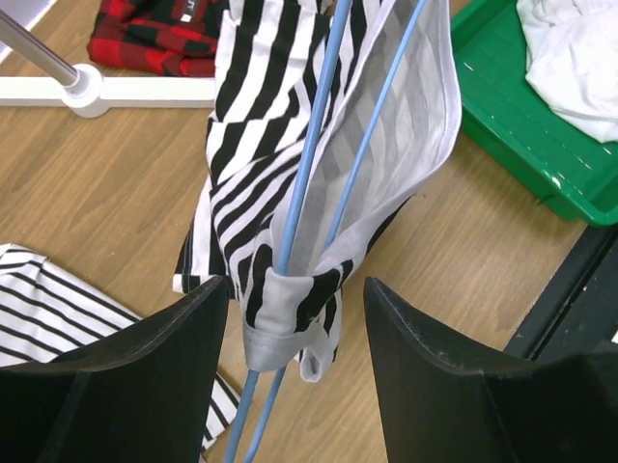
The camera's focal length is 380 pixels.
Q: Turning the camera which way, left or right, would succeed in moving the green tray located at <570, 169> toward the centre of the frame?
A: right
Q: Suppose the picture were reflected as in a mirror. Where would the pole located at <54, 68> sit relative to the gripper, right or left?
A: right
